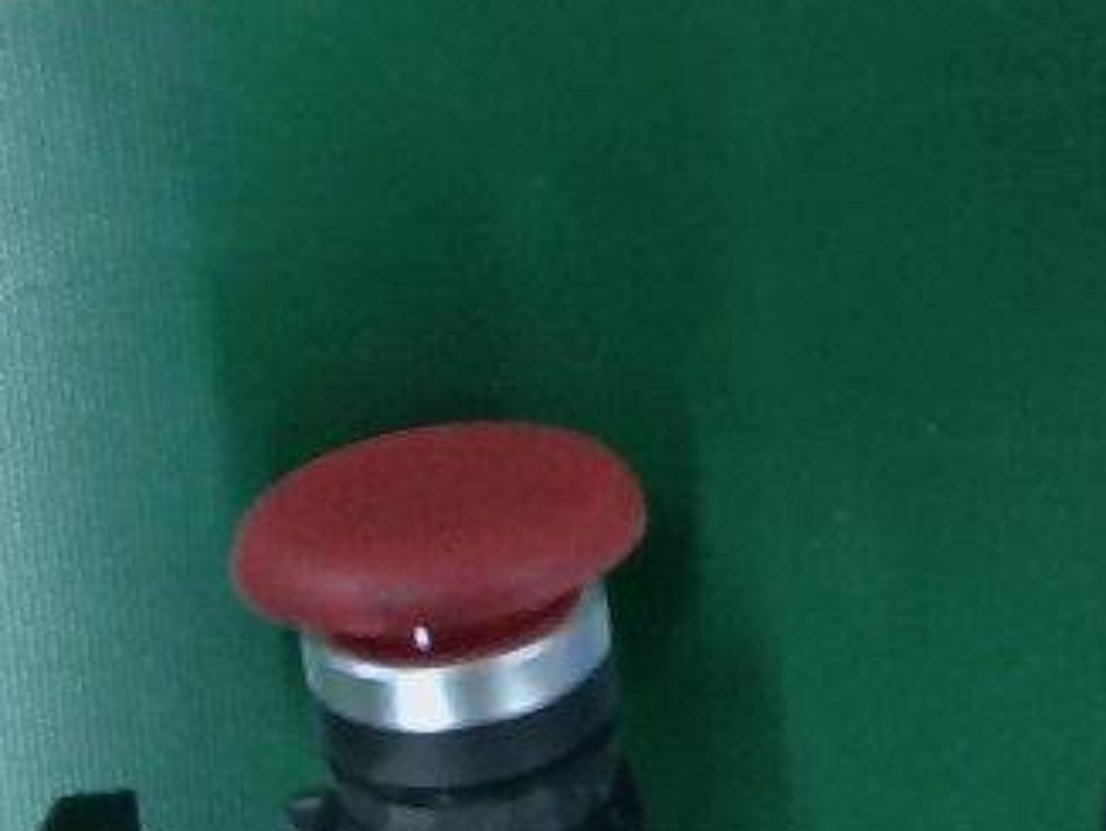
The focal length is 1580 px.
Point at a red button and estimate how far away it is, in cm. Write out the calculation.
Pixel: (425, 544)
Endpoints: (239, 542), (636, 542)
Size in pixels = 636 - 239 = 397 px
Actual size ≈ 3.8 cm
Depth = focal length · actual size / size in pixels = 1580 · 3.8 / 397 = 15.1 cm
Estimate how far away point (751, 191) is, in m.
0.166
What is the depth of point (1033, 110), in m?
0.165
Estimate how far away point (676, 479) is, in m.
0.171
